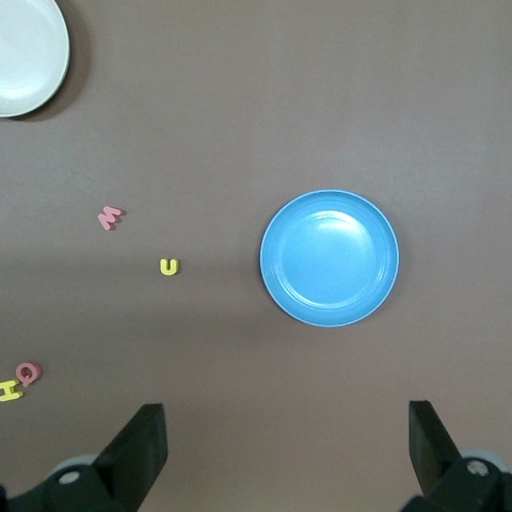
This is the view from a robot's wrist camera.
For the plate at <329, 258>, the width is 0.196 meters.
